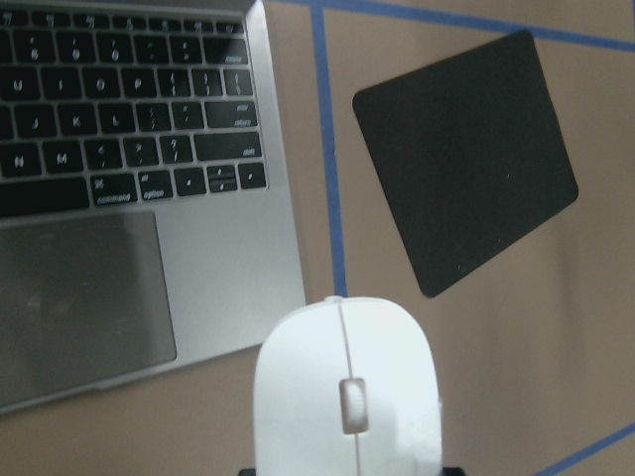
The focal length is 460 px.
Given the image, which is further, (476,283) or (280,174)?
(476,283)

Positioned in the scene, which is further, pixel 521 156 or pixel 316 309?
pixel 521 156

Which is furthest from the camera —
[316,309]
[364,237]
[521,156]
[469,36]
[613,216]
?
[613,216]

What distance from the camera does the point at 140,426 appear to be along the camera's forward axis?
26.4 cm

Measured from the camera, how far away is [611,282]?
470mm

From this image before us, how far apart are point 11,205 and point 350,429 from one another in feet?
0.665

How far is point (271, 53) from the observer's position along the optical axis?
0.302m

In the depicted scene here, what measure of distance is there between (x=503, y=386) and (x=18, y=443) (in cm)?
35.5

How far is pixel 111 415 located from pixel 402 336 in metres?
0.193

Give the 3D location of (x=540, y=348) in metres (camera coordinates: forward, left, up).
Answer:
(0.420, -0.203, -0.099)

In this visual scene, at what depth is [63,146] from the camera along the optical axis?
0.240 m

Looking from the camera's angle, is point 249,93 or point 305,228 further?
point 305,228

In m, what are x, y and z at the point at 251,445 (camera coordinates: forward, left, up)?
(0.294, 0.042, -0.131)

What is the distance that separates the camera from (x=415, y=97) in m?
0.355

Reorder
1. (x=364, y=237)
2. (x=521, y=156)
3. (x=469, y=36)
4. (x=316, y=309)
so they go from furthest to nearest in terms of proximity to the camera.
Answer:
(x=521, y=156)
(x=469, y=36)
(x=364, y=237)
(x=316, y=309)

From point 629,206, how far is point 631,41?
0.585ft

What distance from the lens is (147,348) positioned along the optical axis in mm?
263

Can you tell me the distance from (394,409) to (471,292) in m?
0.266

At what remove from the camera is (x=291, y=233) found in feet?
0.988

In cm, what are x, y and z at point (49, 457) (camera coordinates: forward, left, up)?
(24.2, 14.2, -11.5)

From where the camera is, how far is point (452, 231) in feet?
1.221

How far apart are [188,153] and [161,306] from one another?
90mm

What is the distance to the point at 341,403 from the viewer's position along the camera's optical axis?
135mm
